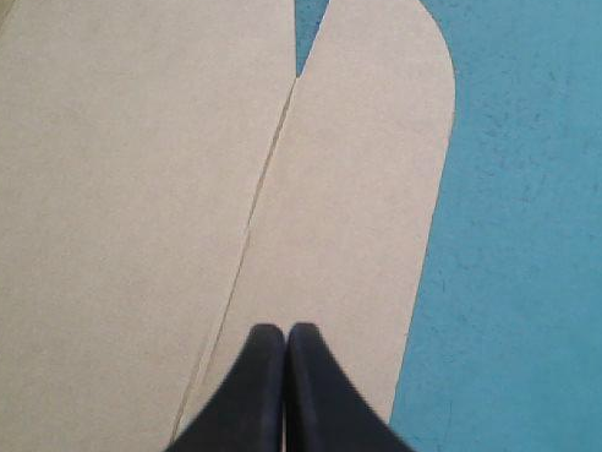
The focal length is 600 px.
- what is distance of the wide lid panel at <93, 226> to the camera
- The depth is 33.4 centimetres.
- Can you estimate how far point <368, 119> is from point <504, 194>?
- It comes to 9.1 centimetres.
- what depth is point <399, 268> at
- It's 34.1 centimetres away.
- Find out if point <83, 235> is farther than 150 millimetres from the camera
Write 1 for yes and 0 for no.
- 1
